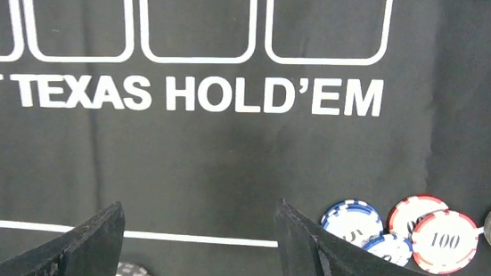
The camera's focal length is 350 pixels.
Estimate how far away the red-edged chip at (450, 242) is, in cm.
21.9
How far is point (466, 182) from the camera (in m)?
0.223
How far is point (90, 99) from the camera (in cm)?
24.0
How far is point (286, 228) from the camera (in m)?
0.128
